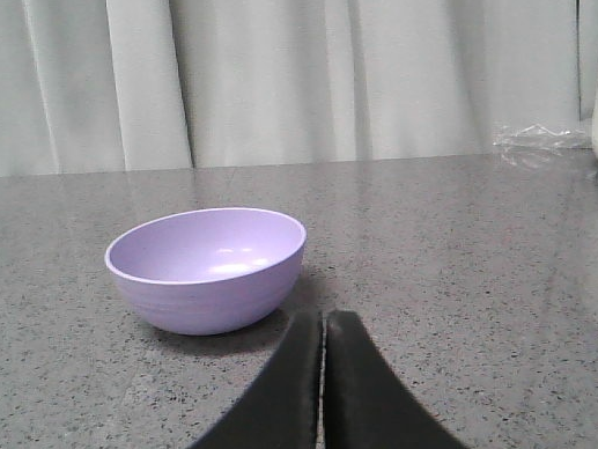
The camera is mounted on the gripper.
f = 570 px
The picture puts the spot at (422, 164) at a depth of 77.5 centimeters.
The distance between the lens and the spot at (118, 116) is 81.6 centimeters.
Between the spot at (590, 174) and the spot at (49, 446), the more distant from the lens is the spot at (590, 174).
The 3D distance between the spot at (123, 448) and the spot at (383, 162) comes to 58.1 centimeters.
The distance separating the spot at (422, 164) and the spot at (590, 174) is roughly 20.6 centimeters.
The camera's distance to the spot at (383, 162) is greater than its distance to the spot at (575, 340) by 44.6 centimeters.
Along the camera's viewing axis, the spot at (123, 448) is 29.6 centimeters out.
